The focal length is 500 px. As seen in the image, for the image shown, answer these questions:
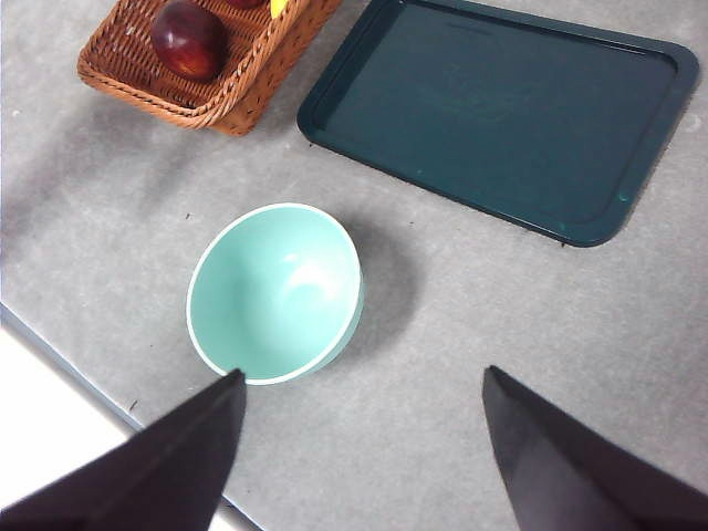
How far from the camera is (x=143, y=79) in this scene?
1.582 feet

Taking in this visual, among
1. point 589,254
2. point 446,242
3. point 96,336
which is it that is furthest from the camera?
point 96,336

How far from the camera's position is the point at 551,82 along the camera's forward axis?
367 mm

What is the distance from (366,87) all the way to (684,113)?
0.232 meters

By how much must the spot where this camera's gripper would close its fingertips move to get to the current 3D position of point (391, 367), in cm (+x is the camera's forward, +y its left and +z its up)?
(20.7, -1.8, -3.9)

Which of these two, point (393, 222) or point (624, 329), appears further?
point (393, 222)

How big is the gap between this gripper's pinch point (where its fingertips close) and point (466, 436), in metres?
0.203

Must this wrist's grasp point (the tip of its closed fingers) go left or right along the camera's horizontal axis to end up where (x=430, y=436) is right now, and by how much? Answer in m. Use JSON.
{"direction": "right", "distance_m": 0.041}

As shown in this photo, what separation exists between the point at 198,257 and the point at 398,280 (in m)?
0.173

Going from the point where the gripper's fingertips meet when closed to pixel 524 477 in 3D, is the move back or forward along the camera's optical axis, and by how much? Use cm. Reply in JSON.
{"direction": "back", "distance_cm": 2.5}

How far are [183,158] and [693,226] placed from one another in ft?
1.318

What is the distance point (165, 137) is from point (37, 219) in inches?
5.91

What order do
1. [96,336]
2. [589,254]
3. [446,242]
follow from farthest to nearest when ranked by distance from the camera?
1. [96,336]
2. [446,242]
3. [589,254]

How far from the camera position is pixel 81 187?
482 mm

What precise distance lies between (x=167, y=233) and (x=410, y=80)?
0.795 ft

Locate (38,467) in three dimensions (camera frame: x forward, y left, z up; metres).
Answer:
(0.383, 0.249, -0.156)

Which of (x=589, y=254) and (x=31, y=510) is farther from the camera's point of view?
(x=589, y=254)

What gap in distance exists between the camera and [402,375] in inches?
12.85

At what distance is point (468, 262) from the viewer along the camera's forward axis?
0.341 m

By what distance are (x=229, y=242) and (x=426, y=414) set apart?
17.7 cm

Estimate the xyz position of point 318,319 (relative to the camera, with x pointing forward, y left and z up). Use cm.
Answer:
(35.7, 3.2, -4.0)

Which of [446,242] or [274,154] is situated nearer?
[446,242]

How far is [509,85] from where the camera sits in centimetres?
37.7

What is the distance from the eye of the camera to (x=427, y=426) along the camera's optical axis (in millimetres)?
310

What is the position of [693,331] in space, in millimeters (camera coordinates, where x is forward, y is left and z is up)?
(286, -189, -38)

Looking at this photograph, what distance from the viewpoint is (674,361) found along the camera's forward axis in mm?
283

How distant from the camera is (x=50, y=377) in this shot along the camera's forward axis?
0.411 metres
